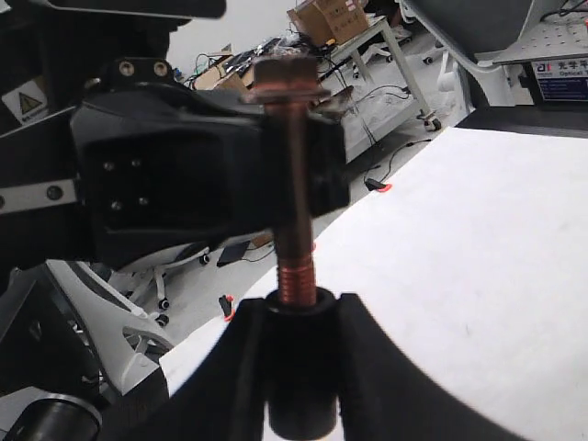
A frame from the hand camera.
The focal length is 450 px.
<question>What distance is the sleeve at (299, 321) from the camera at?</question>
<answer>The camera is 0.101 m from the sleeve at (299, 321).</answer>
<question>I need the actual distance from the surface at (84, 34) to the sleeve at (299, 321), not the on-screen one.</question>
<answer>It's about 0.168 m.</answer>
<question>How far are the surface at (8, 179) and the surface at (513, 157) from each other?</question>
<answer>About 0.611 m, straight-line.</answer>
